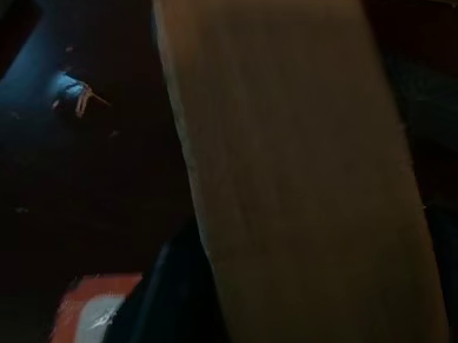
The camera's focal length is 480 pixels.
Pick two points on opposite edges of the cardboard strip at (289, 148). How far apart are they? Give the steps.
Actual size ~ 4.0 cm
Endpoints: (188, 173), (400, 122)
Size in pixels = sqrt((400 - 188)**2 + (173 - 122)**2) = 218 px
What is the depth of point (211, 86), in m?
0.085
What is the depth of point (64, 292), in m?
0.127
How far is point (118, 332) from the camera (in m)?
0.069
